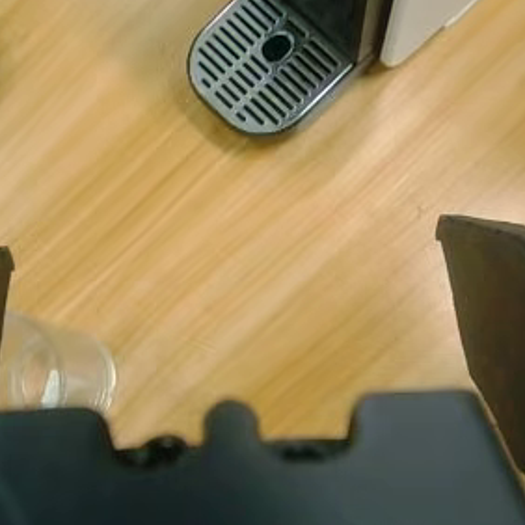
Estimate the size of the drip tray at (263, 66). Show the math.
Actual size ≈ 8.4 cm
Opposite edges: (212, 19), (311, 112)
Size in the image = sqrt((311 - 212)^2 + (112 - 19)^2) = 136 px
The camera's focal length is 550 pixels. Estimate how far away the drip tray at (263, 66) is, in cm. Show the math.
Distance from the camera = focal length * actual size / size in the image = 550 * 8.4 / 136 = 34.0 cm
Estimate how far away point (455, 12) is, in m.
0.33
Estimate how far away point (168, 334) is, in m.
0.34
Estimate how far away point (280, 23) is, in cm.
32.6
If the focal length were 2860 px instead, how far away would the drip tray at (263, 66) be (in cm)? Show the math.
Distance from the camera = focal length * actual size / size in the image = 2860 * 8.4 / 136 = 176.6 cm
